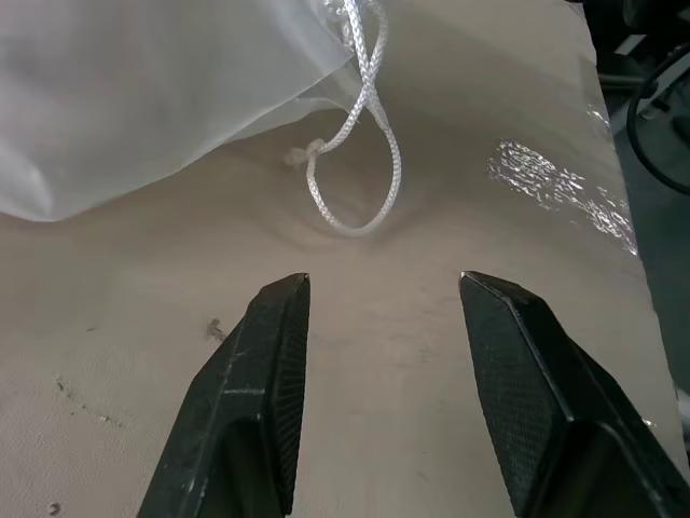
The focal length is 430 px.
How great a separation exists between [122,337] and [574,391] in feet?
0.355

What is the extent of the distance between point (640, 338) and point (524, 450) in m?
0.144

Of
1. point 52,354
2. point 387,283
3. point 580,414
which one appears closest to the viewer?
point 580,414

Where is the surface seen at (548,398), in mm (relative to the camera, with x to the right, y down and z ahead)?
(29, 20, 61)

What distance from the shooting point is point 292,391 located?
7.3 cm

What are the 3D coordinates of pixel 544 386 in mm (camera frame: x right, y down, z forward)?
(29, 18, 62)

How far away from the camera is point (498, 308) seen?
8.0 cm

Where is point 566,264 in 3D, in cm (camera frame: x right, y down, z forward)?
(9.9, 0.2, 19.0)

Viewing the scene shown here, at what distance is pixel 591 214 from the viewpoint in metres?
0.215

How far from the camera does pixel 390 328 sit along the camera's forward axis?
144 mm

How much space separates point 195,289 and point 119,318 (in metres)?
0.022

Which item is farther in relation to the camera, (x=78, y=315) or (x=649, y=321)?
(x=649, y=321)

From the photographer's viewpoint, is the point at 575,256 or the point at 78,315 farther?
the point at 575,256

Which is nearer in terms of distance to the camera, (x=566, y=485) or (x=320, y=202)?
(x=566, y=485)

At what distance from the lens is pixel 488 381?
0.274 feet

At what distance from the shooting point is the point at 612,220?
0.712ft

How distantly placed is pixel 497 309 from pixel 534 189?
6.06 inches

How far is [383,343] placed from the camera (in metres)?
0.139

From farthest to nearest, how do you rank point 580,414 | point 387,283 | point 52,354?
point 387,283
point 52,354
point 580,414

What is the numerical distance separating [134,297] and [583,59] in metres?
0.329

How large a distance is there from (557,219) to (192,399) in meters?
0.194

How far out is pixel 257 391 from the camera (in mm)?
62

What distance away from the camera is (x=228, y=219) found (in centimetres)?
14.3
